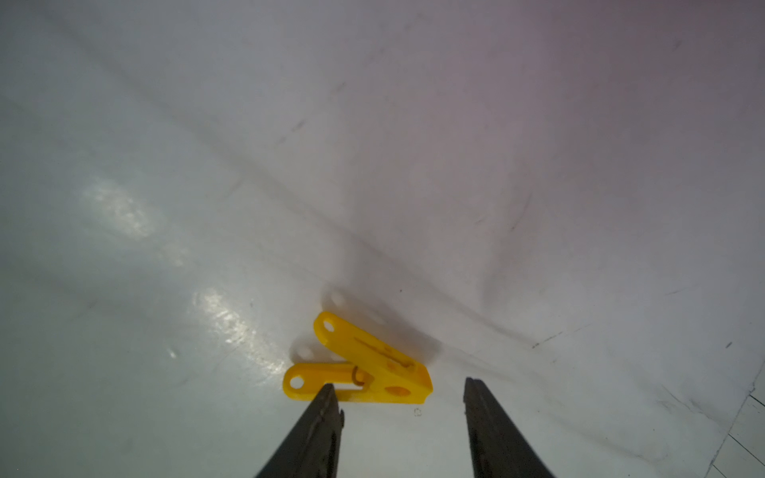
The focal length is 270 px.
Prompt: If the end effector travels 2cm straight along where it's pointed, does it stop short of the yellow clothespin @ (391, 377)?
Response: no

